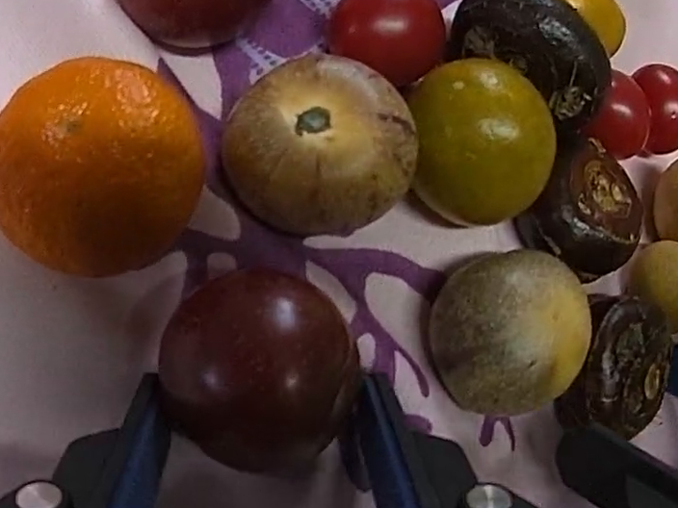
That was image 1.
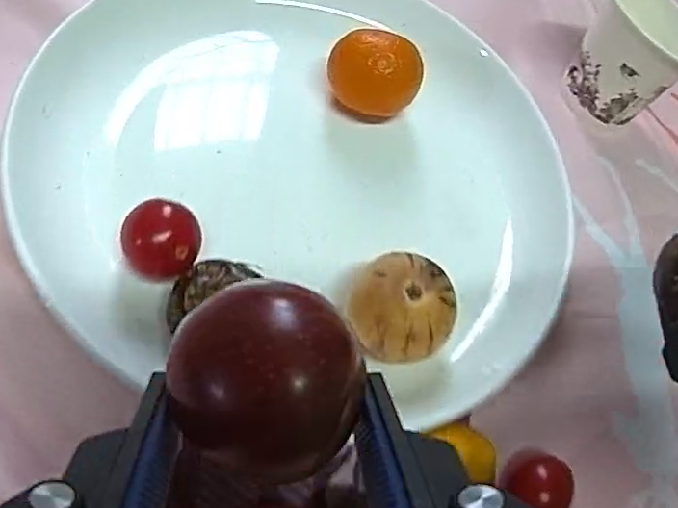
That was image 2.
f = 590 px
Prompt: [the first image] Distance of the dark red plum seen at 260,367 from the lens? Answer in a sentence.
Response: The camera is separated from the dark red plum seen at 260,367 by 0.096m.

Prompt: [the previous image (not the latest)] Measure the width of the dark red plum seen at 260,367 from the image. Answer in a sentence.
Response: The real-world width of the dark red plum seen at 260,367 is close to 0.037m.

